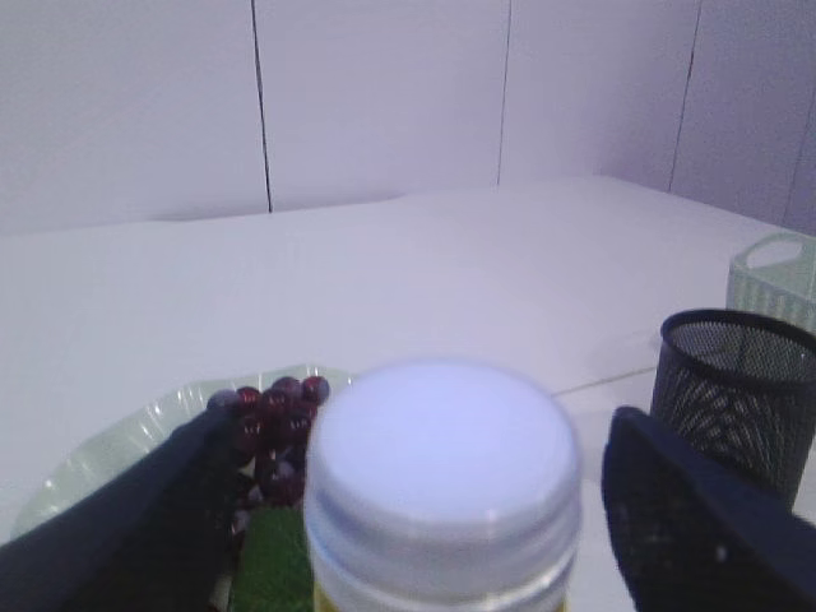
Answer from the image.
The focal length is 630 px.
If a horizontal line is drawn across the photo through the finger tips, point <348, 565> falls below it.
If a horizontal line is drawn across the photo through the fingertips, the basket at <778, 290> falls above it.
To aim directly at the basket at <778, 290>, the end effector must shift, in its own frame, down.
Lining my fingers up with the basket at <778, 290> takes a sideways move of 231 millimeters right.
